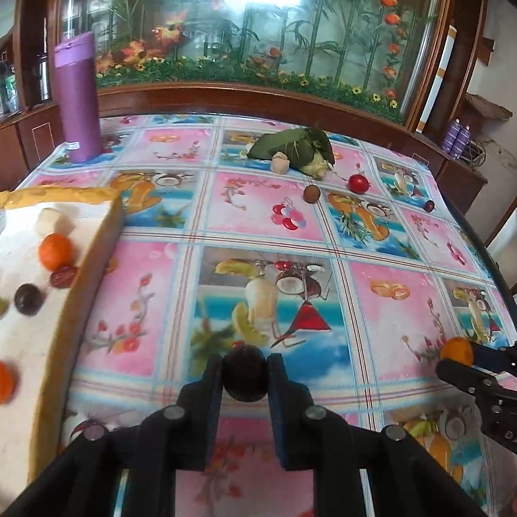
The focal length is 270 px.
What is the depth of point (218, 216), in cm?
27.1
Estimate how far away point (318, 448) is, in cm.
6.5
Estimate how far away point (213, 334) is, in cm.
19.1
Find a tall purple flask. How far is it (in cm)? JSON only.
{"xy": [77, 96], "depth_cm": 24.7}
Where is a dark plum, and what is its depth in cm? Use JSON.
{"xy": [245, 378], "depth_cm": 11.3}
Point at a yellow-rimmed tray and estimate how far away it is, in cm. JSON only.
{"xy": [105, 238], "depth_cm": 19.9}
